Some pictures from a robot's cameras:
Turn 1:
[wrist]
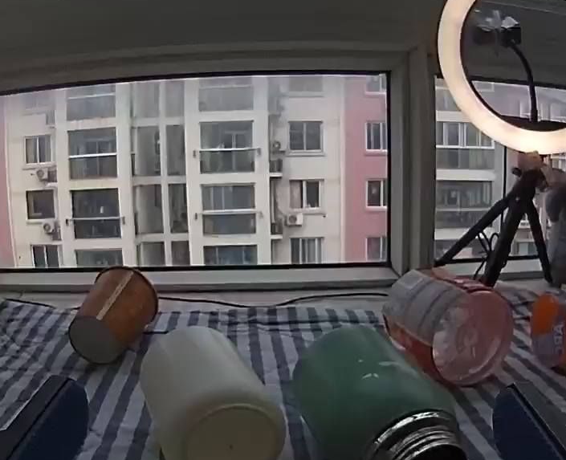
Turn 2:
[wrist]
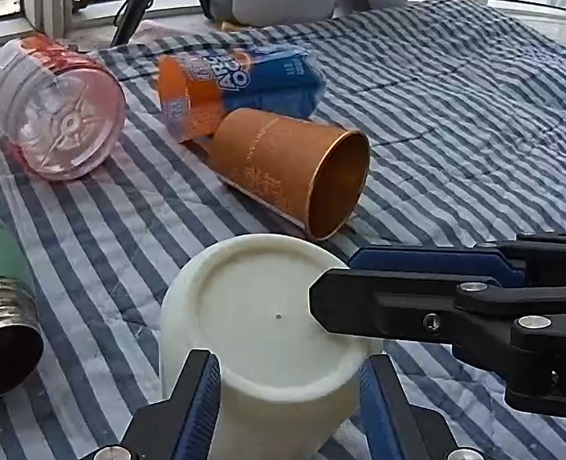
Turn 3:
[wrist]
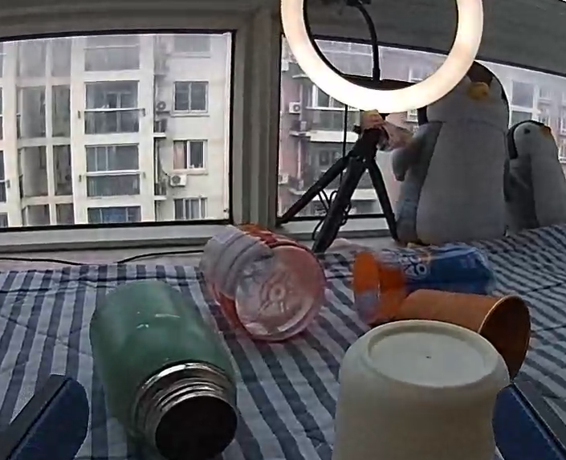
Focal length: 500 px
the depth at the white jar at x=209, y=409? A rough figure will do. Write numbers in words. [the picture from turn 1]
ten inches
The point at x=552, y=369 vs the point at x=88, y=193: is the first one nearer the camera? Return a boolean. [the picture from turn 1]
true
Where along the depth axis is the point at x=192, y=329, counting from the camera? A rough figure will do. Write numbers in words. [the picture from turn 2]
five inches
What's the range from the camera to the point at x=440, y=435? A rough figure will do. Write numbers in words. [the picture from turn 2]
three inches
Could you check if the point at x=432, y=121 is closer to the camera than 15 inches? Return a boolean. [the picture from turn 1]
false
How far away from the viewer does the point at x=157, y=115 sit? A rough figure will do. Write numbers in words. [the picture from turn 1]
twenty-seven inches
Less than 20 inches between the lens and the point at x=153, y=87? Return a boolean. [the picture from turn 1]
false
